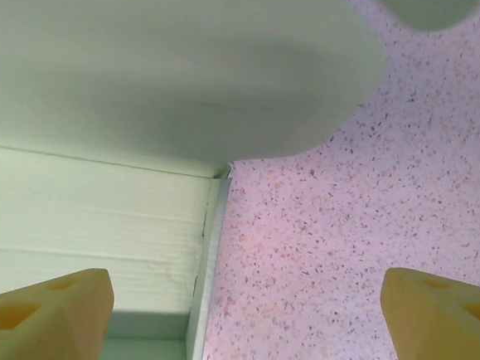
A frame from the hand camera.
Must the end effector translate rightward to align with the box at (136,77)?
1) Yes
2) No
2
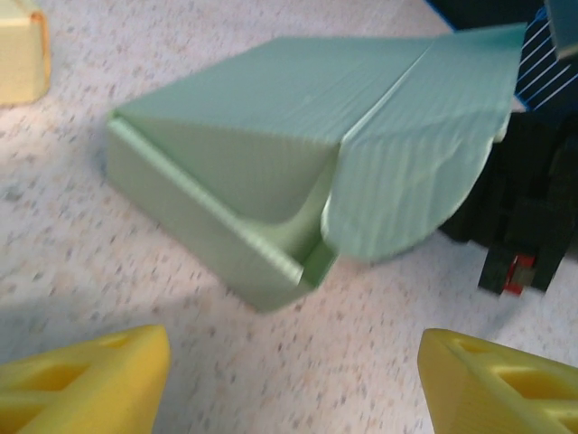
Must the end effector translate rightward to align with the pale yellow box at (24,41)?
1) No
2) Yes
1
